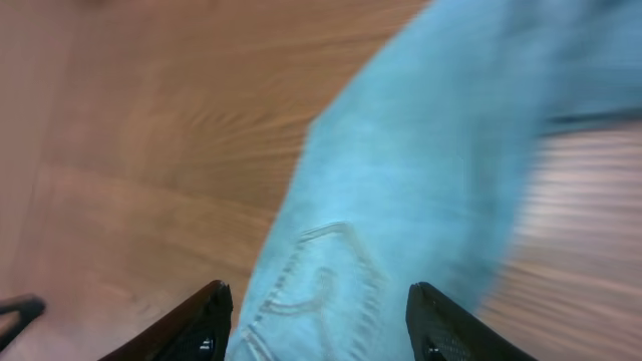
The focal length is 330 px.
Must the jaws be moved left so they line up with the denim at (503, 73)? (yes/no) No.
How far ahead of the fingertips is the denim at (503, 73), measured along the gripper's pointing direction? Looks like 18.3 cm.
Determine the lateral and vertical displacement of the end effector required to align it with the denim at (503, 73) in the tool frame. It's 13.8 cm to the right and 4.3 cm up in the gripper's frame.
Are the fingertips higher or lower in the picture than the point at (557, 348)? The fingertips are higher in the picture.
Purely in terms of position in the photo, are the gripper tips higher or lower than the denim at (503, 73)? In the photo, the gripper tips appear lower than the denim at (503, 73).
